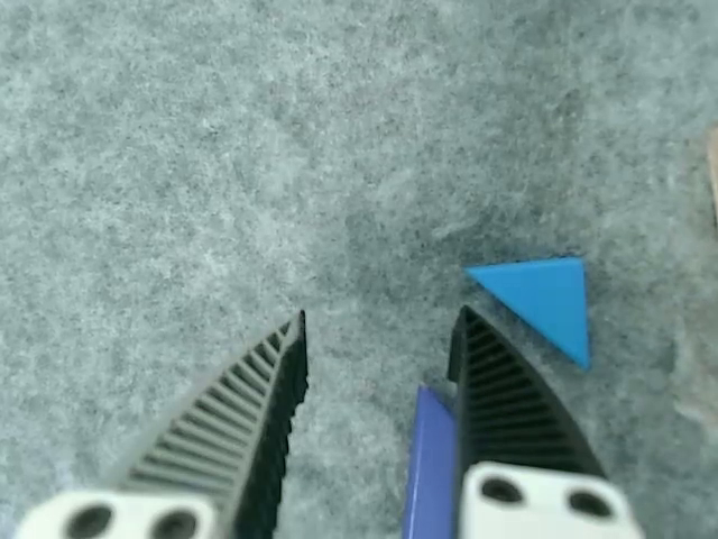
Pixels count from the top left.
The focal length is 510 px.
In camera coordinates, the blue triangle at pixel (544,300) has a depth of 14.8 centimetres.
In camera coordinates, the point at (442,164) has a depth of 15.6 centimetres.
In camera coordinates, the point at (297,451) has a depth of 16.0 centimetres.
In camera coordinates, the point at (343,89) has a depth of 15.9 centimetres.
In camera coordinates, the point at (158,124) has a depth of 16.4 centimetres.
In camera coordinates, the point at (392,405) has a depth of 15.7 centimetres.
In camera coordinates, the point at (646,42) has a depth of 15.0 centimetres.
